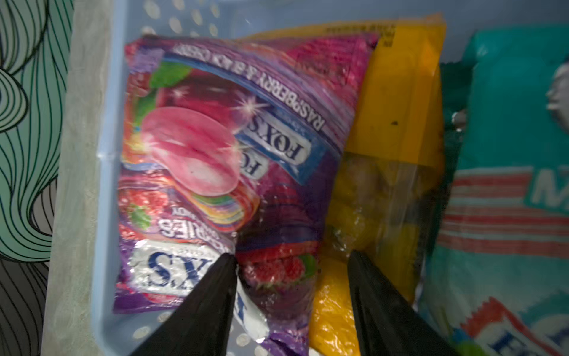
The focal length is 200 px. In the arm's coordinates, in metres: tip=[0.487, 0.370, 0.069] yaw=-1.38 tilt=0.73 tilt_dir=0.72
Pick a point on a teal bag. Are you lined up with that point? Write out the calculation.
Teal bag: at (507, 148)
Going straight down, the gripper lands at: (295, 291)
Gap right in the picture ≈ 0.081 m
Gap up in the picture ≈ 0.057 m
Picture right, in the arm's axes = (cos(yaw), sin(yaw)) = (cos(-1.38), sin(-1.38)) = (0.190, -0.982)
Picture up, in the arm's axes = (-sin(yaw), cos(yaw)) = (0.982, 0.190)
Move = gap right * picture right + gap up * picture up = 0.081 * (0.190, -0.982) + 0.057 * (0.982, 0.190) = (0.071, -0.069) m
Goal = tip + move = (0.487, 0.370) + (0.071, -0.069) = (0.558, 0.301) m
Distance to move = sqrt(0.071^2 + (-0.069)^2) = 0.099 m
Lined up (within 0.02 m)? 0.099 >= 0.02, so no
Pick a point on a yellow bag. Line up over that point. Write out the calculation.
Yellow bag: at (397, 116)
Going straight down, the gripper lands at: (295, 291)
Gap right in the picture ≈ 0.048 m
Gap up in the picture ≈ 0.076 m
Picture right, in the arm's axes = (cos(yaw), sin(yaw)) = (cos(-1.38), sin(-1.38)) = (0.190, -0.982)
Picture up, in the arm's axes = (-sin(yaw), cos(yaw)) = (0.982, 0.190)
Move = gap right * picture right + gap up * picture up = 0.048 * (0.190, -0.982) + 0.076 * (0.982, 0.190) = (0.084, -0.033) m
Goal = tip + move = (0.487, 0.370) + (0.084, -0.033) = (0.571, 0.337) m
Distance to move = sqrt(0.084^2 + (-0.033)^2) = 0.090 m
Lined up before the move (within 0.02 m)? 0.090 >= 0.02, so no
